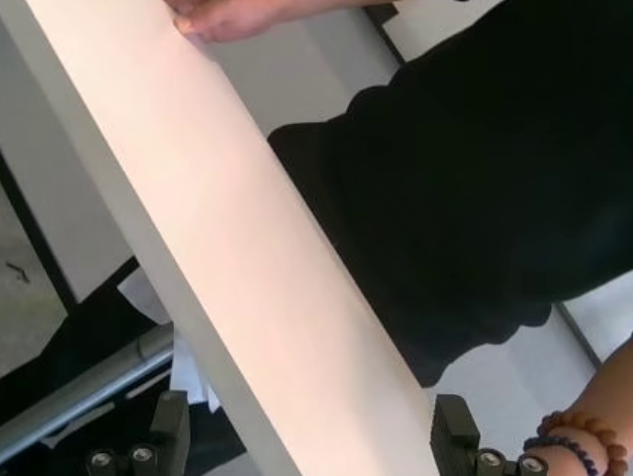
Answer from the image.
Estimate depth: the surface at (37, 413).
I'd say 18.9 inches.

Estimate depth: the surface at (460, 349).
I'd say 29.2 inches.

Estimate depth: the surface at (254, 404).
I'd say 9.7 inches.

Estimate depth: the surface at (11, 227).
I'd say 56.2 inches.

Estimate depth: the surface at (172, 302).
I'd say 9.8 inches.

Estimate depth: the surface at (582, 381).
I'd say 46.5 inches.

